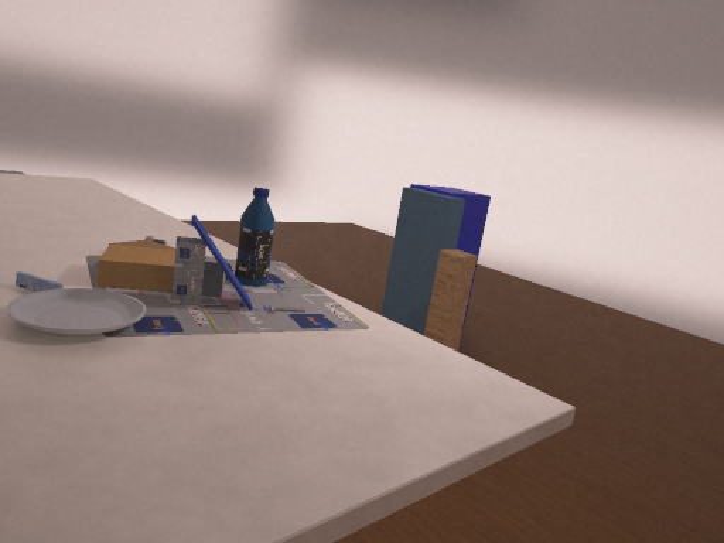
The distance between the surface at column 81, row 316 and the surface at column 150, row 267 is 17.4 cm.
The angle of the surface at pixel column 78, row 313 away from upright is 90°.
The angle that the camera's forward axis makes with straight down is 77°.
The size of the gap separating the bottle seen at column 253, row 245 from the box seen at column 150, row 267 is 11.0 cm.
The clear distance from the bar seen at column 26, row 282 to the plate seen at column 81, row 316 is 1.1 cm.
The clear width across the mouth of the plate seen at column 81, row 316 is 16.8 cm.
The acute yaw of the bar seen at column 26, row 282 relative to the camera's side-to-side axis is 20°.
